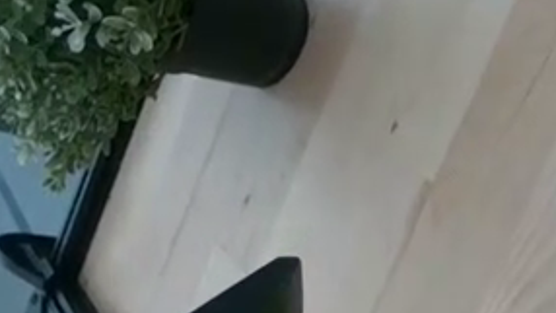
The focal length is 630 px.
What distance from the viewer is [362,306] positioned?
29.4 centimetres

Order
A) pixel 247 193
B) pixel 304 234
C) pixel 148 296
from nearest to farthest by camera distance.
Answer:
pixel 304 234, pixel 247 193, pixel 148 296

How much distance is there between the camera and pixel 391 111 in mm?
308

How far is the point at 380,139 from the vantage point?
0.31m

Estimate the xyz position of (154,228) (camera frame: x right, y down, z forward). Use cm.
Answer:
(-8.5, 5.2, 46.8)

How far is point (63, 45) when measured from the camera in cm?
28.0

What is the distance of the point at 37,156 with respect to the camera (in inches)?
12.41

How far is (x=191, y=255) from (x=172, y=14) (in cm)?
17.8

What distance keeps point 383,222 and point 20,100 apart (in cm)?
16.5

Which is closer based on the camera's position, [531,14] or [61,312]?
[531,14]

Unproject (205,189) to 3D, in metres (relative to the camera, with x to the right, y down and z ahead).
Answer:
(-0.045, 0.022, 0.426)

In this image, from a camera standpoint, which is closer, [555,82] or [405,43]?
[555,82]

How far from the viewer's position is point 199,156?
1.448ft

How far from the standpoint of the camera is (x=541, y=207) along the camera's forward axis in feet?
0.76

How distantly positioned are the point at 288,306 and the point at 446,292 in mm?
182

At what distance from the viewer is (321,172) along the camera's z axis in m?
0.34

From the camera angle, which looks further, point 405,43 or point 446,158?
point 405,43

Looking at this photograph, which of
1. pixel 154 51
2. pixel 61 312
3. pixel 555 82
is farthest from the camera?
pixel 61 312

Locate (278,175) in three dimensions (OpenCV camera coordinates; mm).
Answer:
(2, 11, 367)

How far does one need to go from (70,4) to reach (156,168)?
23.0 centimetres

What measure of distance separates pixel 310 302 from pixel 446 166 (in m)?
0.10

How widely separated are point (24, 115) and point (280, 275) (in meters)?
0.22

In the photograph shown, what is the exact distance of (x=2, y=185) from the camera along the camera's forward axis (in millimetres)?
3423
